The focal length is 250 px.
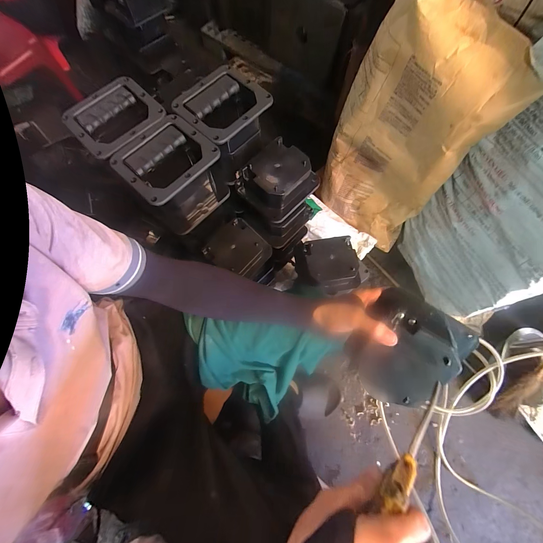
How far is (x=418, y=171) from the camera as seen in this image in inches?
25.16

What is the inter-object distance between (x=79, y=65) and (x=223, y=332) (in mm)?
1639

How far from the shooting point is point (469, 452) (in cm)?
78.7

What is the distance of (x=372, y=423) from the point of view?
0.77 meters

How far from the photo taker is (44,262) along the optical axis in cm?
23.5

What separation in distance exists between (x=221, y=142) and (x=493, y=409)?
1014 millimetres

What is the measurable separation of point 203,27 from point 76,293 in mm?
1563

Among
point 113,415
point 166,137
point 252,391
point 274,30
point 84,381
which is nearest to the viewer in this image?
point 84,381

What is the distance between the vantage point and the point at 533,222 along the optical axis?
51.4 centimetres

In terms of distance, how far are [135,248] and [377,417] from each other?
818 mm

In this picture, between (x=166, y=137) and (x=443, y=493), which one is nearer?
(x=166, y=137)

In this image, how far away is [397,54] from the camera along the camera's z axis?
1.712 ft

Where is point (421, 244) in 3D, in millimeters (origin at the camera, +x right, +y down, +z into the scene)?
(495, -88, 838)

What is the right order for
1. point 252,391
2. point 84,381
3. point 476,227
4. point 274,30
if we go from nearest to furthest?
point 84,381
point 252,391
point 476,227
point 274,30

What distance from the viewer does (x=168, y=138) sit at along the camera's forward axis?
450 mm

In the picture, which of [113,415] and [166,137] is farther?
[166,137]

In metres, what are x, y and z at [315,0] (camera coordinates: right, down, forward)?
(0.159, -0.990, 0.928)

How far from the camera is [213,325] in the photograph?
436 mm

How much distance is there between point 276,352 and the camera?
438 mm

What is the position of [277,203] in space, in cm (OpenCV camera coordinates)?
(1.2, -13.5, 50.4)

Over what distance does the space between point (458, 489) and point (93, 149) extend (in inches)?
48.47

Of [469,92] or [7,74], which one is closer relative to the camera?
[469,92]

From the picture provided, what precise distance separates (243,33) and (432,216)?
1231 mm
